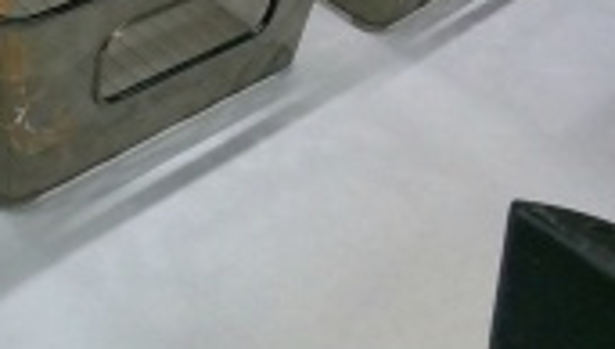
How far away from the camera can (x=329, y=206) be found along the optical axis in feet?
0.942

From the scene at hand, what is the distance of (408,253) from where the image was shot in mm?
282

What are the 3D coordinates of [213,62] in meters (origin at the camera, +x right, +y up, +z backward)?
(-0.035, 0.041, -0.284)

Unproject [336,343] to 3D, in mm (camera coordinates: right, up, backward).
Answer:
(8, -52, -246)

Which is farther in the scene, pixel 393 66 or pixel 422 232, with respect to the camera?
pixel 393 66

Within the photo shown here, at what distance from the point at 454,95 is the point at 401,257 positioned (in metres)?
0.102

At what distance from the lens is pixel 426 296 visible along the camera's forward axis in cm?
27.0

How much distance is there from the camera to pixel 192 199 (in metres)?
0.272

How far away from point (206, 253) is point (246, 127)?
0.217ft

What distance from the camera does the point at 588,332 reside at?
0.290ft

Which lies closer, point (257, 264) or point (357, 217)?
point (257, 264)

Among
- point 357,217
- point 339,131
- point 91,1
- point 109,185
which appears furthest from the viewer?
point 339,131

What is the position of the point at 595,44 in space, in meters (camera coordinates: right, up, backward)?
(0.135, 0.062, -0.413)

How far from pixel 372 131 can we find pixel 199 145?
73 mm

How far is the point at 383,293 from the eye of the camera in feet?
0.871

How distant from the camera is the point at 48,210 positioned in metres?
0.250

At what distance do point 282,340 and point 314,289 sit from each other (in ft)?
0.079

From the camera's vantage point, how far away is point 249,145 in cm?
29.8

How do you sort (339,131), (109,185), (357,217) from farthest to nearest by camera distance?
(339,131) → (357,217) → (109,185)

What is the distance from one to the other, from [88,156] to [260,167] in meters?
0.066

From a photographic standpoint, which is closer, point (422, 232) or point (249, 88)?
point (422, 232)

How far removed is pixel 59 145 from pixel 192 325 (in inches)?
2.79

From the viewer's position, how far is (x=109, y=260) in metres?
0.243
